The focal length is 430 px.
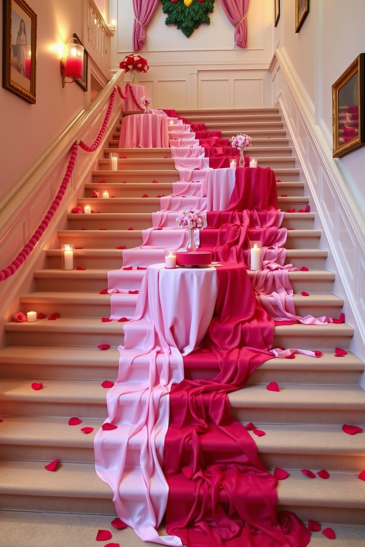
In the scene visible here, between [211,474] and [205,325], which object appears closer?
[211,474]

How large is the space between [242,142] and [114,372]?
2.90m

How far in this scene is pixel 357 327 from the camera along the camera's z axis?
287cm

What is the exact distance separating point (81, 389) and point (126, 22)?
807cm

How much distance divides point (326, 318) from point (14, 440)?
7.26ft

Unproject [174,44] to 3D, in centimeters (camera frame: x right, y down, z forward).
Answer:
(-16, -449, 832)

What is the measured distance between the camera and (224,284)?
9.72ft

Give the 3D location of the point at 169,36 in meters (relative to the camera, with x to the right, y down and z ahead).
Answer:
(-0.26, -4.65, 8.33)

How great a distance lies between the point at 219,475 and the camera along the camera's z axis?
86.0 inches

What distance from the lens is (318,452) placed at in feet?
7.51

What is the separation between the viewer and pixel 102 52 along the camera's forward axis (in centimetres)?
652

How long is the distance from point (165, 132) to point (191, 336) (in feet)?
13.0

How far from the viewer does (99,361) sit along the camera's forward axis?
279 cm

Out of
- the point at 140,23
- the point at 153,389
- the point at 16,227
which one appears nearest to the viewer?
the point at 153,389

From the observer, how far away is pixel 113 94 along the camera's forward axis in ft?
20.1

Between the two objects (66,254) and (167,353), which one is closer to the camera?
(167,353)

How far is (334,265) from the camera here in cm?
341

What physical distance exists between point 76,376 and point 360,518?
6.01 ft

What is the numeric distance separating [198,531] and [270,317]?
1576 millimetres

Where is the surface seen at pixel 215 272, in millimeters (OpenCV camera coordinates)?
(220, -4, 2844)

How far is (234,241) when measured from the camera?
3.70 metres

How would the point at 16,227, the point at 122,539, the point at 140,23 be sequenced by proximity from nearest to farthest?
the point at 122,539, the point at 16,227, the point at 140,23

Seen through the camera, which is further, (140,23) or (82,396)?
(140,23)
